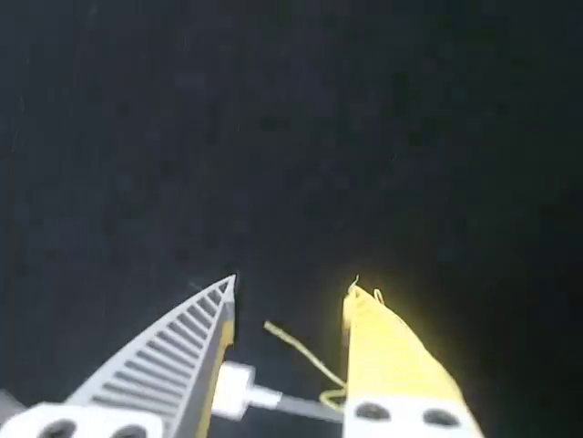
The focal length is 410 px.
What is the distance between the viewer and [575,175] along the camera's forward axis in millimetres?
218

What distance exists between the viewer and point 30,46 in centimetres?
26.9

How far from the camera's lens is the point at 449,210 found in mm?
225

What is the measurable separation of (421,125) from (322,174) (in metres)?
0.061

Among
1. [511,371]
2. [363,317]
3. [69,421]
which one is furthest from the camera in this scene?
[511,371]

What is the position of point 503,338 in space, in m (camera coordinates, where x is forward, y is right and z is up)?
(0.219, 0.117, -0.066)

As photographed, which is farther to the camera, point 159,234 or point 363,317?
point 159,234

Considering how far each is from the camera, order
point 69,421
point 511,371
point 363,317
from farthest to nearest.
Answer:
point 511,371 > point 363,317 > point 69,421

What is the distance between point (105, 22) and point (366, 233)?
209 millimetres

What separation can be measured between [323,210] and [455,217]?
7.0 cm

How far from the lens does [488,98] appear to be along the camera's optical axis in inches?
8.95

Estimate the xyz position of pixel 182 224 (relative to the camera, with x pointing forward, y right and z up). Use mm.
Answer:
(249, -59, -7)

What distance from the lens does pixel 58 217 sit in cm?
25.9

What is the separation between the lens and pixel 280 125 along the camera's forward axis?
24.4 centimetres

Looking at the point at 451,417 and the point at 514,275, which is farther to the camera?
the point at 514,275

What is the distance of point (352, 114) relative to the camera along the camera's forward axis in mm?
238

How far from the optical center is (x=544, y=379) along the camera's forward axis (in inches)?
8.47

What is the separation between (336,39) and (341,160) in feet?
0.234

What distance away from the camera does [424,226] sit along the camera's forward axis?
226mm

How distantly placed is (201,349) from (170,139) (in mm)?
183

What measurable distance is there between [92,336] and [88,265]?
43mm

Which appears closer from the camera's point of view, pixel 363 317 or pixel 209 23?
pixel 363 317

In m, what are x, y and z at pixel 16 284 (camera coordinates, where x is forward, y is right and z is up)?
(0.259, -0.164, -0.044)
